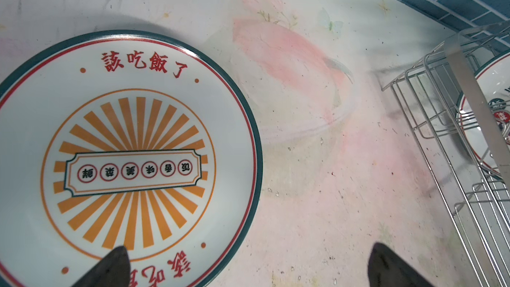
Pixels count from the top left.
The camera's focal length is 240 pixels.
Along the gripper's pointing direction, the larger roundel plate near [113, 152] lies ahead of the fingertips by 8.2 cm.
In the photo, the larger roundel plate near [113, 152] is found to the left of the gripper.
